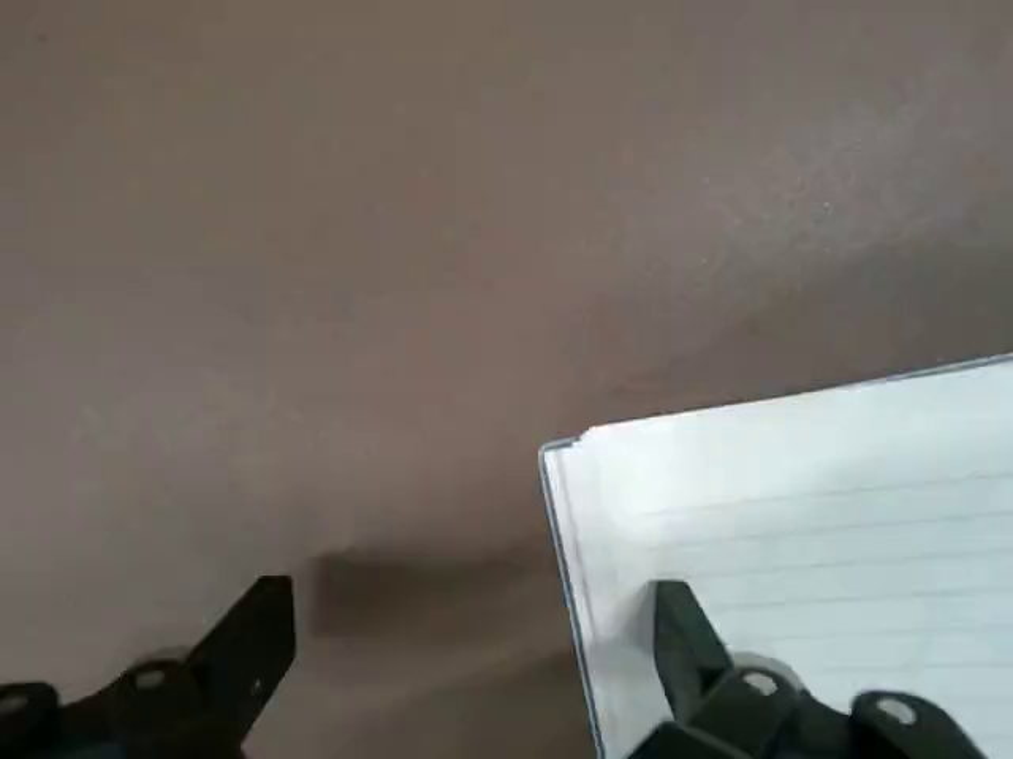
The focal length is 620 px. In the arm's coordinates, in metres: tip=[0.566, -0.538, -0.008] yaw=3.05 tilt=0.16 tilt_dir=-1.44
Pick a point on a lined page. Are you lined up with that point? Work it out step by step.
Lined page: at (793, 539)
Where the gripper would land: (476, 587)
Offset right in the image ≈ 0.074 m
Offset up in the image ≈ 0.015 m
Image right, in the arm's axes = (cos(yaw), sin(yaw)) = (cos(3.05), sin(3.05)) = (-0.996, 0.091)
Image up, in the arm's axes = (-sin(yaw), cos(yaw)) = (-0.091, -0.996)
Move = offset right × image right + offset up × image up = 0.074 × (-0.996, 0.091) + 0.015 × (-0.091, -0.996) = (-0.075, -0.008) m
Goal = tip + move = (0.566, -0.538) + (-0.075, -0.008) = (0.491, -0.546) m
Length of the move = √((-0.075)² + (-0.008)²) = 0.075 m
Lined up (within 0.02 m)? 0.075 ≥ 0.02, so no
